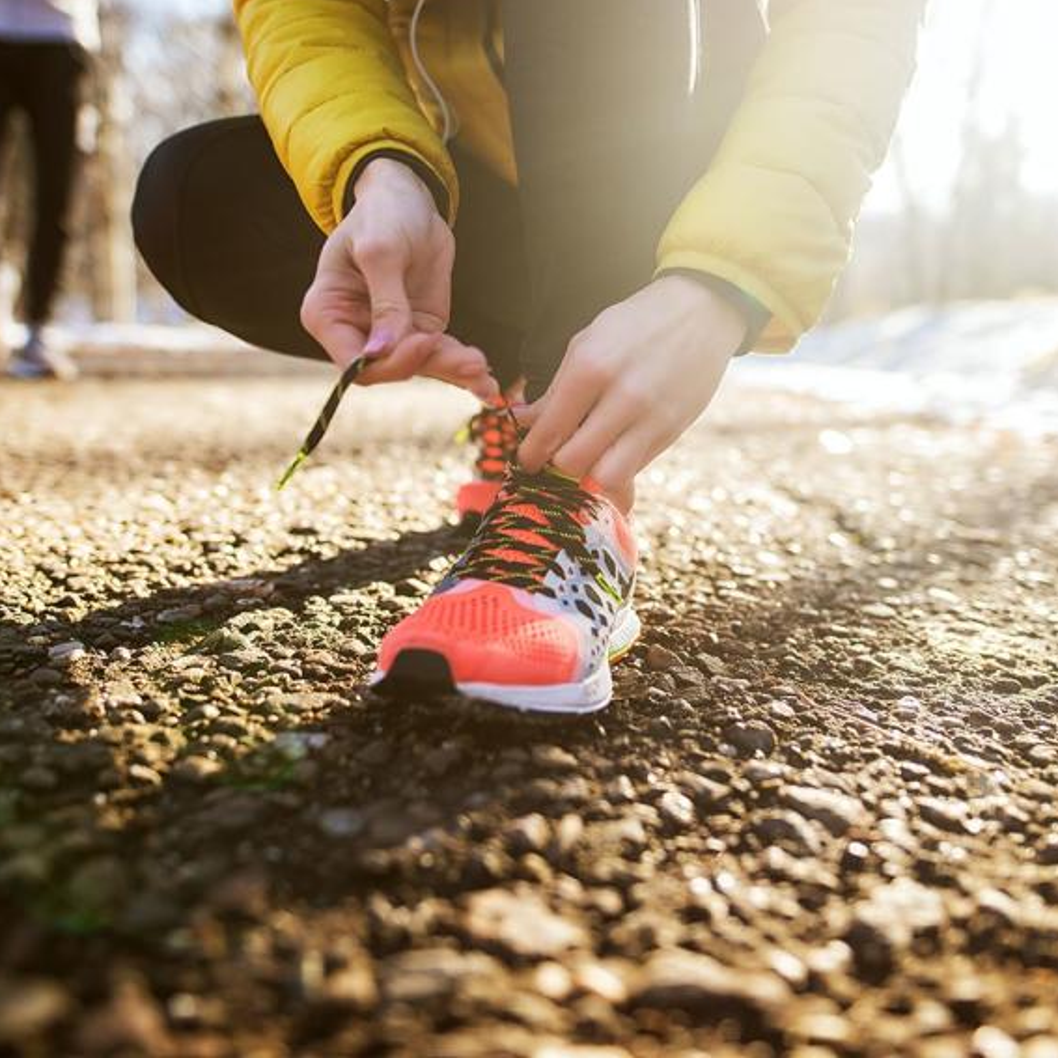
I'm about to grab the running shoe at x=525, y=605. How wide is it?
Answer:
9.6 centimetres
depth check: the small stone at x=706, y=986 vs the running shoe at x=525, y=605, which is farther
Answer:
The running shoe
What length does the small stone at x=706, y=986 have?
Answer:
5.1 centimetres
